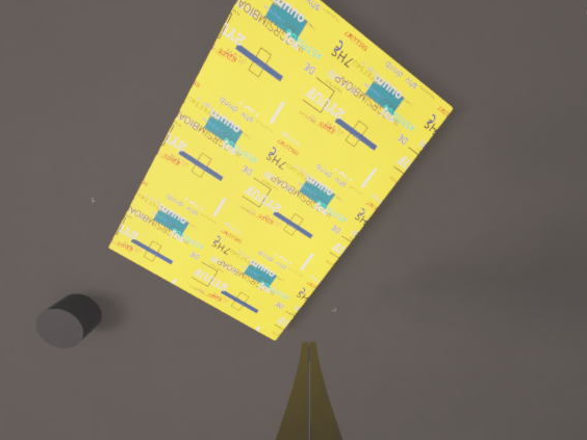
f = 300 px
camera to the book at pixel (276, 157) distance pls
I need it in inches.
7 inches
Depth to the cap at pixel (69, 320), please. I need it in inches.
8 inches
What's the camera depth reading for point (438, 395), in inches?
9 inches
camera to point (493, 405) longer than camera to point (375, 189)?
yep
What distance is point (168, 110) from the camera at, in inches?
7 inches
For this photo, is point (80, 344) or point (164, 76) closer to the camera?
point (164, 76)
